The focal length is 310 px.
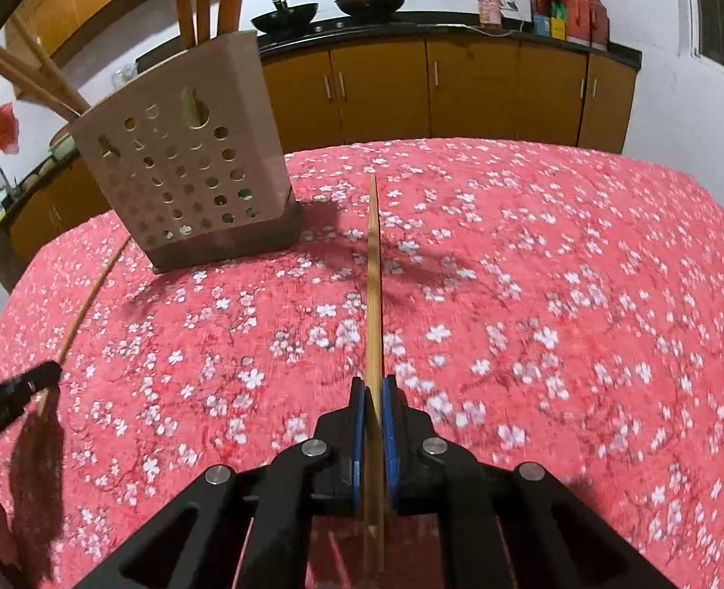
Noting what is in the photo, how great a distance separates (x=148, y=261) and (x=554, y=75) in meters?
1.576

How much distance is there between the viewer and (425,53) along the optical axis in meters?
0.943

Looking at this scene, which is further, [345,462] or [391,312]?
[391,312]

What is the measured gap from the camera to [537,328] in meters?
0.137

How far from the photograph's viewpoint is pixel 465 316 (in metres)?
0.149

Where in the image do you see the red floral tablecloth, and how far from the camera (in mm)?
(551, 308), 144 mm

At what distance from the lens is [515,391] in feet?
0.389

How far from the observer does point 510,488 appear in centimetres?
6.2

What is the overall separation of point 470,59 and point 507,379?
1.344 meters

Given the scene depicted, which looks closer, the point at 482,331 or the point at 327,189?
the point at 482,331

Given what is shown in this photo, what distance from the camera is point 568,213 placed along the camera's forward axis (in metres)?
0.198

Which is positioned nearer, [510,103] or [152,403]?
[152,403]

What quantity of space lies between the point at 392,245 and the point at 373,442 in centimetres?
12.1

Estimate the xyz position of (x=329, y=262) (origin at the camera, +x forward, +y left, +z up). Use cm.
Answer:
(18.9, 2.0, 2.0)

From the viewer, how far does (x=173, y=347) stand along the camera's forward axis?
16.1cm

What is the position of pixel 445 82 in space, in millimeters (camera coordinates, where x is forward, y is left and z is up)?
(1035, -329, 874)

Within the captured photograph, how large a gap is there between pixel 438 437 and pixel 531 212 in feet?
0.624

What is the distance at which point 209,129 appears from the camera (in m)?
0.138
